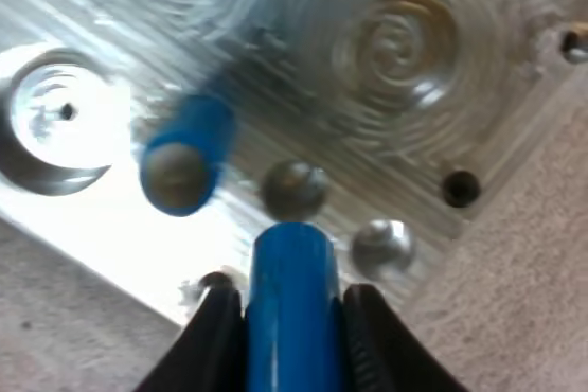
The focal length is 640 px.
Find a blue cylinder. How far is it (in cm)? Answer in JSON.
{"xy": [202, 126], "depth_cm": 14.0}
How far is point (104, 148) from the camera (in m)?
0.170
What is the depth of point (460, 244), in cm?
17.8
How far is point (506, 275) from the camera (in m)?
0.243
